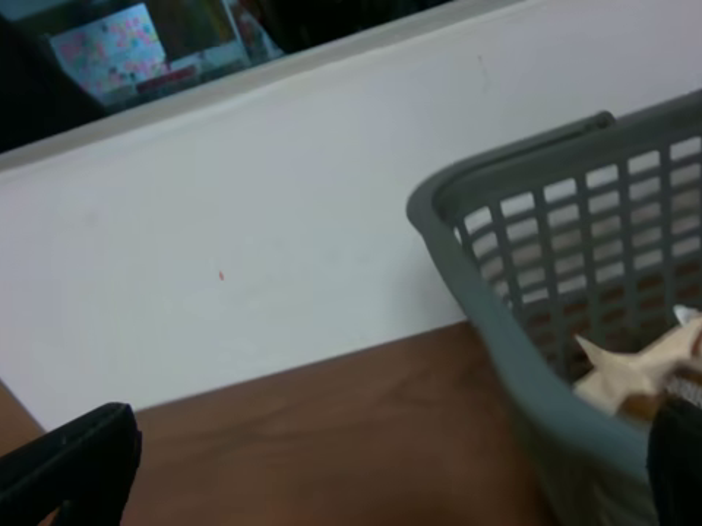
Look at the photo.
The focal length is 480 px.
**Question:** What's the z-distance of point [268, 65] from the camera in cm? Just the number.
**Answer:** 52.3

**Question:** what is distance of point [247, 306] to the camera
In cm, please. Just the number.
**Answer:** 62.6

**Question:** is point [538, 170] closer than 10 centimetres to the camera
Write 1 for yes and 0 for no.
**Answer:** 0

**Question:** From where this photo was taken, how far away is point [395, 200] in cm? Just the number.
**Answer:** 56.3

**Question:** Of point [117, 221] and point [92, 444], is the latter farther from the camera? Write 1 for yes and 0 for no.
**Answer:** 0

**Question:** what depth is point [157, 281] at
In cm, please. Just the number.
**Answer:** 60.4

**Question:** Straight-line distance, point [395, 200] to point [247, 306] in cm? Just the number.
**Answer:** 23.7

